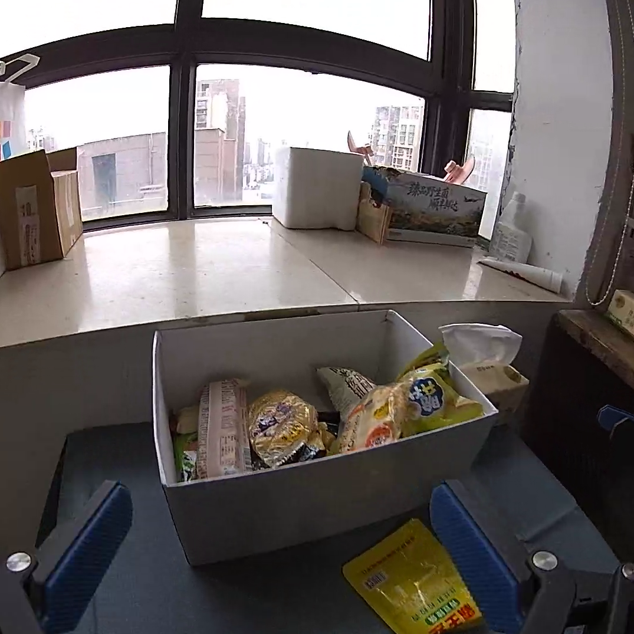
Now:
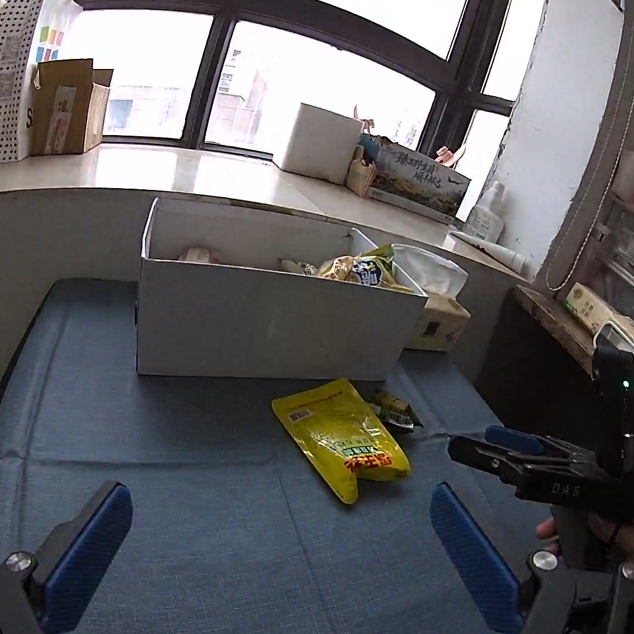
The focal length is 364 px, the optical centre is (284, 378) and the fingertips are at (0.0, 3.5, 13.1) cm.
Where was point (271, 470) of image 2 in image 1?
out of view
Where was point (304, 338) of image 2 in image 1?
[367, 498]
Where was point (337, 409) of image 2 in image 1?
[412, 561]
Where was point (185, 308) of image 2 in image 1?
[228, 516]
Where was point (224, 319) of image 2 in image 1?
[275, 513]
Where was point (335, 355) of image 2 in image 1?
[402, 494]
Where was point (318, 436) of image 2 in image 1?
[398, 603]
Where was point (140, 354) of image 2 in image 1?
[187, 553]
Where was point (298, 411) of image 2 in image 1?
[373, 575]
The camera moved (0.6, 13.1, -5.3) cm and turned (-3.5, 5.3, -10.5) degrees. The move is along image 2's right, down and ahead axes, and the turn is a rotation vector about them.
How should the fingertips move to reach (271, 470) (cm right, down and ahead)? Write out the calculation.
Same point in image 1: out of view, so can't triangulate
Depth by eye ~ 29.3 cm
Right of the camera = (x - centre x) * depth / focal length = (271 - 284) * 29.3 / 364 = -1.0 cm
Down from the camera = (y - centre y) * depth / focal length = (470 - 378) * 29.3 / 364 = 7.4 cm
From the fingertips = (right, down, depth) - fingertips = (-1.0, 7.4, 29.3) - (0.0, 3.5, 13.1) = (-1.0, 3.9, 16.2) cm
Between the fingers? no
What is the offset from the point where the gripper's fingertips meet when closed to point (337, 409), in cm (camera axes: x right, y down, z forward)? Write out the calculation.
Same point in image 1: (412, 561)
Lens distortion: too large to triangulate
Depth by eye ~ 35.1 cm
Right of the camera = (x - centre x) * depth / focal length = (337 - 284) * 35.1 / 364 = 5.1 cm
Down from the camera = (y - centre y) * depth / focal length = (409 - 378) * 35.1 / 364 = 3.0 cm
From the fingertips = (right, down, depth) - fingertips = (5.1, 3.0, 35.1) - (0.0, 3.5, 13.1) = (5.1, -0.5, 22.0) cm
Between the fingers? no
